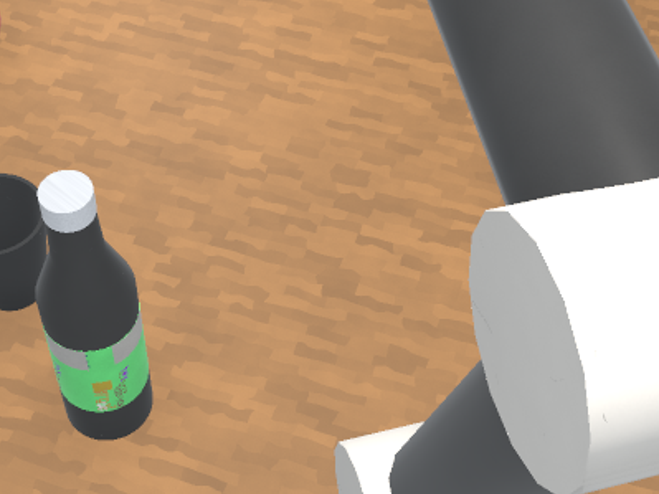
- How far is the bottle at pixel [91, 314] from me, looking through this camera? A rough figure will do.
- Roughly 0.70 metres
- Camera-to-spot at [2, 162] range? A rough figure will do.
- Roughly 0.95 metres
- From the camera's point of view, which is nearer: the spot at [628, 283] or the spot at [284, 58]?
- The spot at [628, 283]
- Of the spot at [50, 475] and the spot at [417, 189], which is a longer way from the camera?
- The spot at [417, 189]
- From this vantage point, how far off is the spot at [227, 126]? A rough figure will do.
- Roughly 0.98 metres
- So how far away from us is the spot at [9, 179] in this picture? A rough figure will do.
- Roughly 0.84 metres
